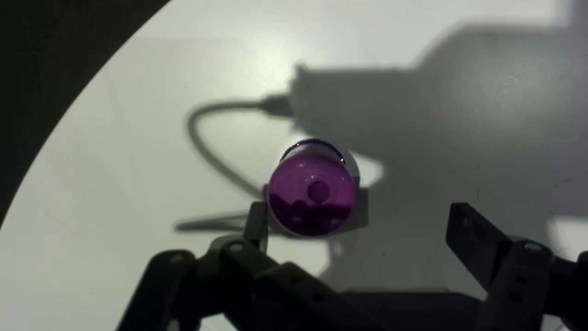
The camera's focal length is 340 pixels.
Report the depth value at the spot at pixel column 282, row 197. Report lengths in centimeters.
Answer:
16.8 cm.
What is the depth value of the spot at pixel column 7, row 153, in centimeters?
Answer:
23.6 cm.
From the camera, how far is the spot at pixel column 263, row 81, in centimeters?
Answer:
21.4 cm.
